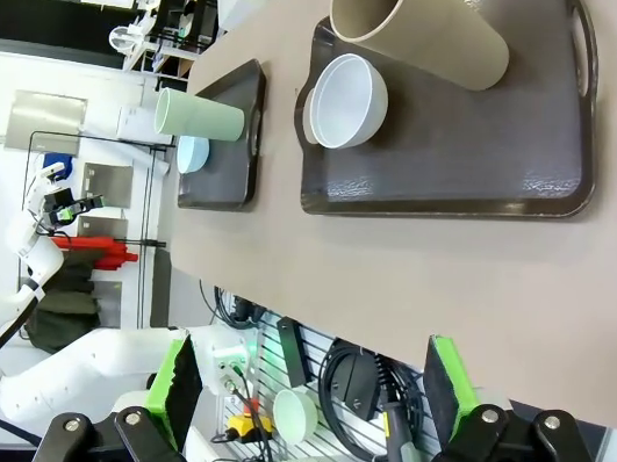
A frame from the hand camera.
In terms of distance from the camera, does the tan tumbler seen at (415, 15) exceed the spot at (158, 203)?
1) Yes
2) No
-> 2
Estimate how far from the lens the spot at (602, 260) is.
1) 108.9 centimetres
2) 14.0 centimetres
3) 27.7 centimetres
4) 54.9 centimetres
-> 3
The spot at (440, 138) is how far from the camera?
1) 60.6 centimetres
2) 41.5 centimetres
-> 2
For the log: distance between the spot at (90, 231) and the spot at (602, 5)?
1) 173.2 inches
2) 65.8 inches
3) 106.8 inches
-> 1
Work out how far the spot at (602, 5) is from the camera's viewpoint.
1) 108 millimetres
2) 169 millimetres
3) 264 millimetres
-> 3
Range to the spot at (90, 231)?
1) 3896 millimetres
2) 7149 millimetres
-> 1
